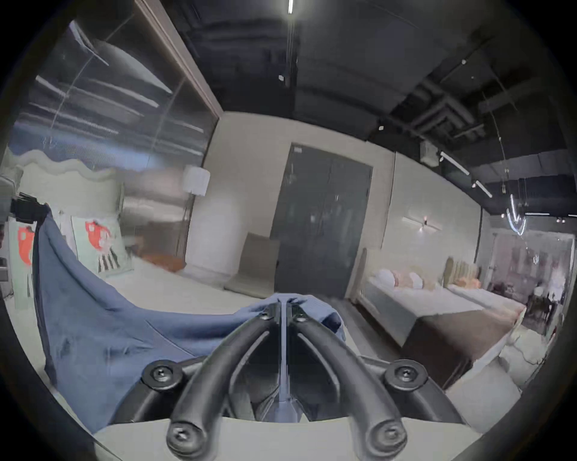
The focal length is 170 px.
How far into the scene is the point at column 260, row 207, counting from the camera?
2.58 metres
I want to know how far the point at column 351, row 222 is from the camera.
2.67 metres
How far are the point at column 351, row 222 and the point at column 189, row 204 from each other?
2.64 metres
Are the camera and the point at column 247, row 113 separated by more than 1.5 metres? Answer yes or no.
Yes
